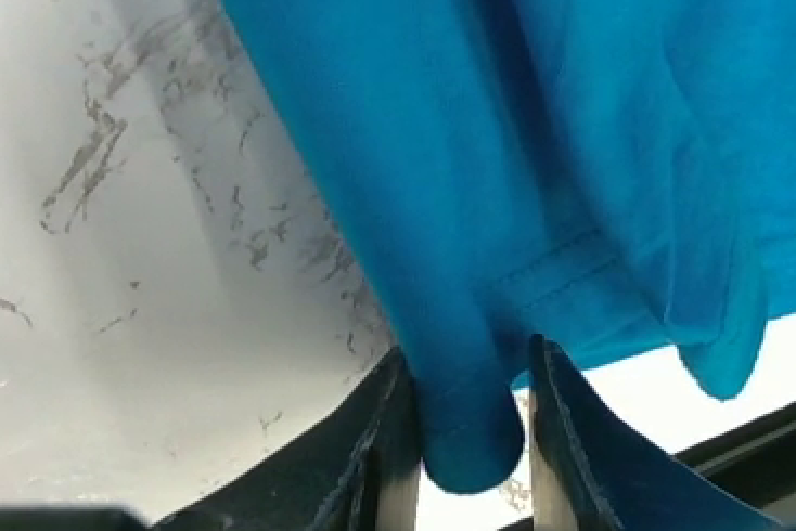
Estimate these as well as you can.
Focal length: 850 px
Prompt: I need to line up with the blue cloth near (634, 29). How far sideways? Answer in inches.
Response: 1.0 inches right

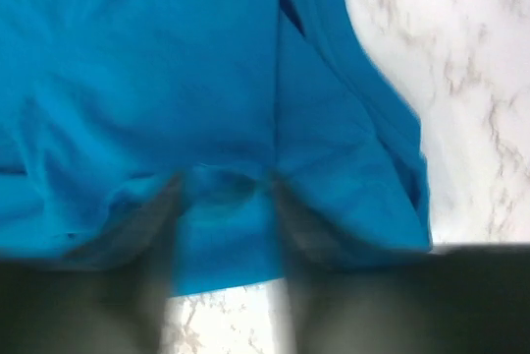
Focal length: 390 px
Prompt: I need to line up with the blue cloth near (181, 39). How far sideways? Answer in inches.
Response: 1.0 inches left

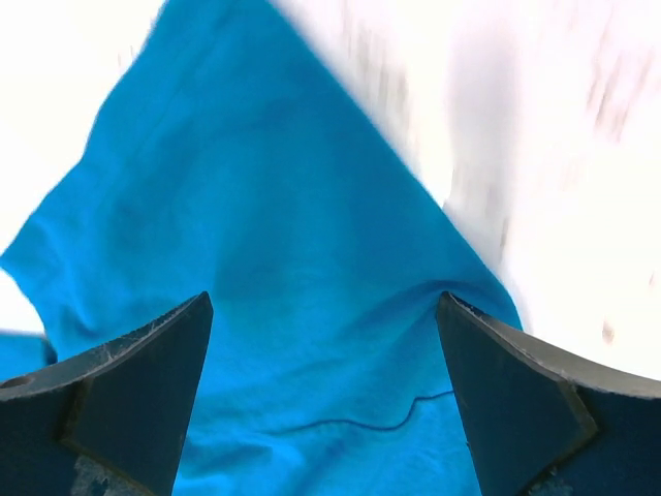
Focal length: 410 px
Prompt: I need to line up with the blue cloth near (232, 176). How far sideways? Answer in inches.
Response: 1.3 inches left

